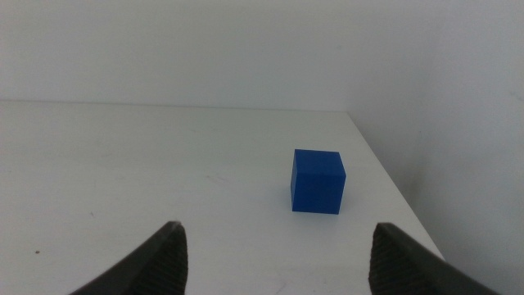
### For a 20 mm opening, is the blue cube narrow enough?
Nope.

